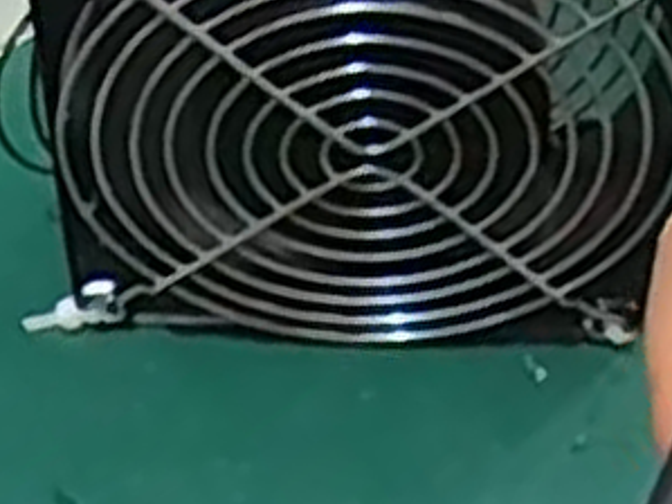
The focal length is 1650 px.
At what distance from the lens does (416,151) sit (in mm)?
307

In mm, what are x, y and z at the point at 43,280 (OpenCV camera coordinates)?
(-63, 6, 358)

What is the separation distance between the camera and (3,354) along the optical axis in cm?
35.0

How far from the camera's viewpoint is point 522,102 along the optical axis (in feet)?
0.97

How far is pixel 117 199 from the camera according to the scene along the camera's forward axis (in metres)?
0.32

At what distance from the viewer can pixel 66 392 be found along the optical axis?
346mm

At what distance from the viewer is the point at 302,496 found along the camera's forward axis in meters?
0.34

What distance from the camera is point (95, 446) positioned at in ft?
1.11

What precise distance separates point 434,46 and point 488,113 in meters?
0.02

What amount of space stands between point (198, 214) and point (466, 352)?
2.61 inches

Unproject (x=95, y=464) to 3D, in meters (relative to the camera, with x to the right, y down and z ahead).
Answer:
(-0.049, 0.043, 0.336)

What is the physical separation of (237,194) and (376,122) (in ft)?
0.10

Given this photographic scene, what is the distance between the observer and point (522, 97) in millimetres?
295

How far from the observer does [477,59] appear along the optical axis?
290 millimetres

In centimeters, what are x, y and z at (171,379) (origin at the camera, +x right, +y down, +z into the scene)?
(-3.5, 2.7, 35.0)

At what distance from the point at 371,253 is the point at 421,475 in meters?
0.05
